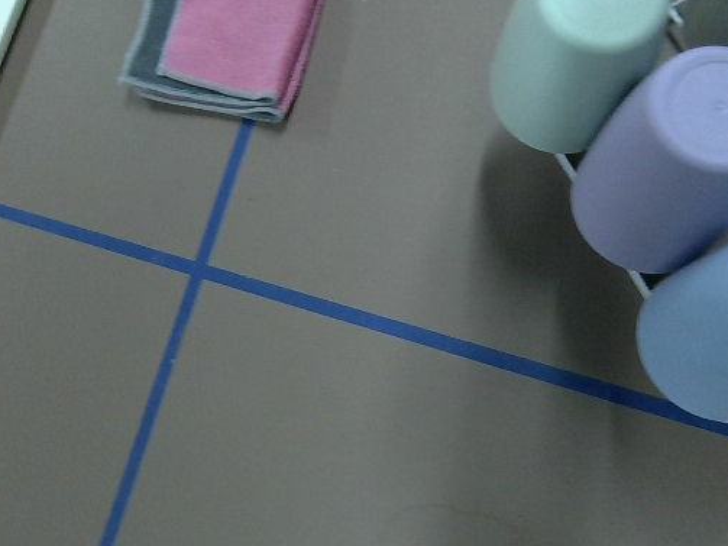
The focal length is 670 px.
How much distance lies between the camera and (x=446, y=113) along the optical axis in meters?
0.46

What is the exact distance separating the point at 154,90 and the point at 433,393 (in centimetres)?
29.9

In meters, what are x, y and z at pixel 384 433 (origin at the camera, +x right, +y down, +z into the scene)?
(0.013, 0.103, 0.426)

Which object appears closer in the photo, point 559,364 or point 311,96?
point 559,364

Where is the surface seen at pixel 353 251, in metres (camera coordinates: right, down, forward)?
(-0.007, -0.015, 0.454)

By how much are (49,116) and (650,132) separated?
1.469 ft

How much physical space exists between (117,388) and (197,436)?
2.64 inches

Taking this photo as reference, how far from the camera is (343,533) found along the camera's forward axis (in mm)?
421

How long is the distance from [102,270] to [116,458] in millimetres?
133

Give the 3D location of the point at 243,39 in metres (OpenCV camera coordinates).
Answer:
(-0.086, -0.168, 0.491)

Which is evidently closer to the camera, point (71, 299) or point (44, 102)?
point (71, 299)

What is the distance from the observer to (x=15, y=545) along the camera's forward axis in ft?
1.54

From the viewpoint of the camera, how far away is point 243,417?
0.45 m

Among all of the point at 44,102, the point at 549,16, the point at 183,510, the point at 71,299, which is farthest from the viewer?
the point at 44,102

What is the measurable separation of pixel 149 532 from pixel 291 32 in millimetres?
358

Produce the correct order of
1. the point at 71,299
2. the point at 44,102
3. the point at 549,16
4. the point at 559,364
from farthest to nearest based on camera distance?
the point at 44,102
the point at 71,299
the point at 559,364
the point at 549,16

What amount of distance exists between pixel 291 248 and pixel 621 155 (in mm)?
244

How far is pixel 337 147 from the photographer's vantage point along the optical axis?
1.549ft

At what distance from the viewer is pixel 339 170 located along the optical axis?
1.537 ft

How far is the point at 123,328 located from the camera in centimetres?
48.0

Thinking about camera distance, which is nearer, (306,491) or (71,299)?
(306,491)

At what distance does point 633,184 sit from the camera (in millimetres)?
285

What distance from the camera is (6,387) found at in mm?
494
